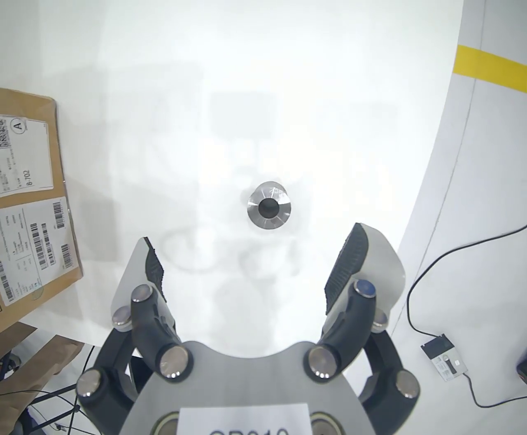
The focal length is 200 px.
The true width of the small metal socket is 3.7 cm.
